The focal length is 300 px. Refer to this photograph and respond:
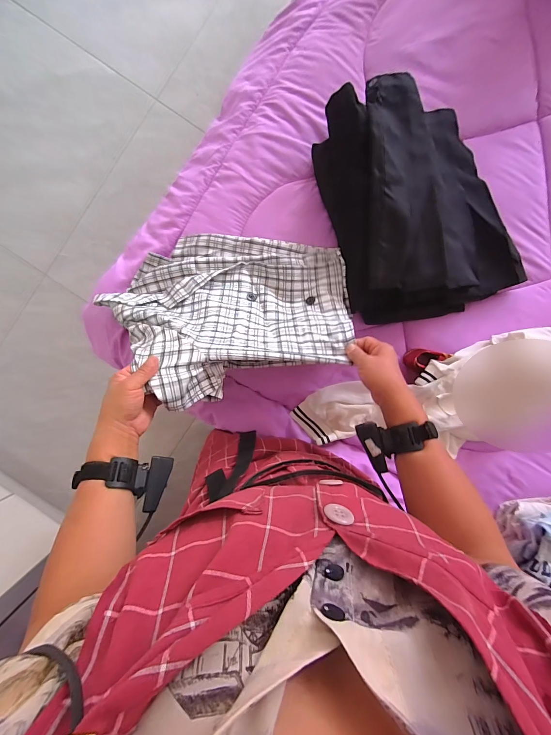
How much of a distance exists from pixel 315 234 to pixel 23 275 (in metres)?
1.074

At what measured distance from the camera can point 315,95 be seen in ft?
1.973

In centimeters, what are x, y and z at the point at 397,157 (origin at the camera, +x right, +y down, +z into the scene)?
(20.5, -35.2, 51.1)

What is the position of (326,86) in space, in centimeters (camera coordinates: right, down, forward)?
(10.0, -55.4, 60.1)

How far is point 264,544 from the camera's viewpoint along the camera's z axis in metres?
0.211

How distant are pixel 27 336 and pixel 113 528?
1.118 metres

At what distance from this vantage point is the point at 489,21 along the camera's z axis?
1.822 ft

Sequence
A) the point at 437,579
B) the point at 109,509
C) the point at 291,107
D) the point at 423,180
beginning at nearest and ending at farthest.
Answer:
the point at 437,579
the point at 109,509
the point at 423,180
the point at 291,107

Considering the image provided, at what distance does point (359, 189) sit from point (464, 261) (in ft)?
0.733

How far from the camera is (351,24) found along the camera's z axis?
0.609 meters

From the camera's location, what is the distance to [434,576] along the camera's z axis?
0.561ft

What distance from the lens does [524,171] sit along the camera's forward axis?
61.9cm

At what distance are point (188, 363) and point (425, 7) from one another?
2.604ft

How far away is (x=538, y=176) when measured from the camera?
62.1 centimetres

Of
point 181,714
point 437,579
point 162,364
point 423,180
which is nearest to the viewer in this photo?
point 181,714

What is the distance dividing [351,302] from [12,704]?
0.587 metres

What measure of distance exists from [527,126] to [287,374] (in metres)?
0.680

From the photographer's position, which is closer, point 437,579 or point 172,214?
point 437,579

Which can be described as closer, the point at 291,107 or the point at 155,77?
the point at 291,107

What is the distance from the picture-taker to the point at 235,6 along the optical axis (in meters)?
1.144

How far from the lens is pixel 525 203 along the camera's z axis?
0.629 meters

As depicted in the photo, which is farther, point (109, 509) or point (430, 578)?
point (109, 509)

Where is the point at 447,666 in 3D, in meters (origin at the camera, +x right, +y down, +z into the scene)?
(0.082, 0.144, 0.146)
